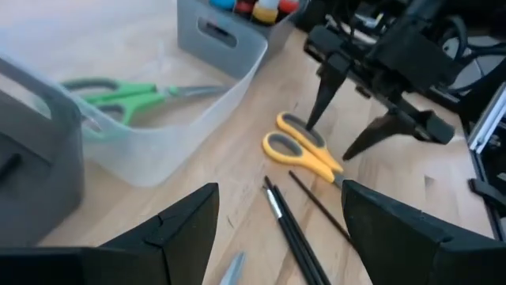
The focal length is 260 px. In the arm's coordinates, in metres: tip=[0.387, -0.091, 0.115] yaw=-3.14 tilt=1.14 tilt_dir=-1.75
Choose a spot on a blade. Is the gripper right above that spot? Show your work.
Blade: at (230, 268)
Spot straight below the gripper: (210, 275)
Error right in the image ~ 0.015 m
Error up in the image ~ 0.006 m
Image right, in the arm's axes = (cos(yaw), sin(yaw)) = (cos(-3.14), sin(-3.14)) = (-1.000, -0.002)
Image up, in the arm's axes = (-sin(yaw), cos(yaw)) = (0.002, -1.000)
Move = error right * image right + error up * image up = 0.015 * (-1.000, -0.002) + 0.006 * (0.002, -1.000) = (-0.015, -0.006) m
Target = tip + move = (0.387, -0.091) + (-0.015, -0.006) = (0.372, -0.097) m
Length of the move = sqrt((-0.015)**2 + (-0.006)**2) = 0.016 m
Lined up (within 0.02 m)? 0.016 < 0.02, so yes
